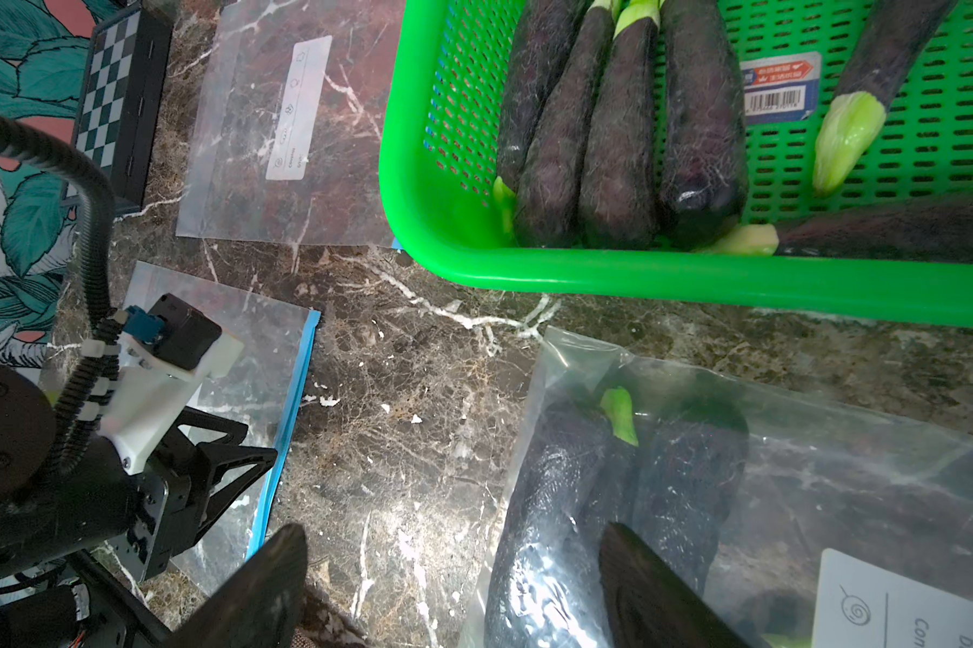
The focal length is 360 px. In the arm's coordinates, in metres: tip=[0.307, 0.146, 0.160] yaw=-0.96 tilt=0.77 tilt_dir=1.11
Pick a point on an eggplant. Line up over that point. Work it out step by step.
Eggplant: pixel (704, 185)
Going straight down, the gripper lands at: (535, 476)
Offset right in the picture ≈ 0.086 m
Offset up in the picture ≈ 0.130 m
Picture right, in the arm's axes = (cos(yaw), sin(yaw)) = (cos(-0.96), sin(-0.96)) = (0.574, -0.819)
Picture up, in the arm's axes = (-sin(yaw), cos(yaw)) = (0.819, 0.574)
Move = offset right * picture right + offset up * picture up = 0.086 * (0.574, -0.819) + 0.130 * (0.819, 0.574) = (0.156, 0.004) m
Goal = tip + move = (0.307, 0.146) + (0.156, 0.004) = (0.463, 0.150) m
Distance to move = sqrt(0.156^2 + 0.004^2) = 0.156 m
Lined up to begin with (within 0.02 m)? 0.156 >= 0.02, so no
